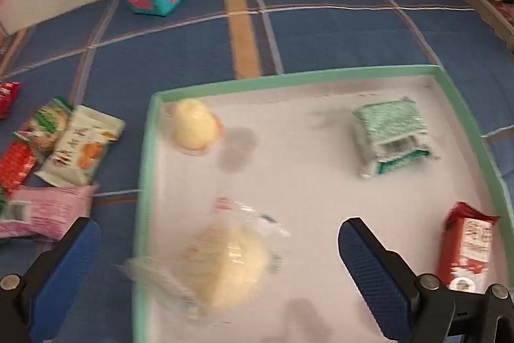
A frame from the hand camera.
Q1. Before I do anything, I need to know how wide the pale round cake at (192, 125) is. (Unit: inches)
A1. 1.8

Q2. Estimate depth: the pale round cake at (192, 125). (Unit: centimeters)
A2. 24.3

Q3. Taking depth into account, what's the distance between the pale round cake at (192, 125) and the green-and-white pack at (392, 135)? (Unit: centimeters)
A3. 16.7

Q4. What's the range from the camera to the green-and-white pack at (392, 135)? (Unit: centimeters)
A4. 20.6

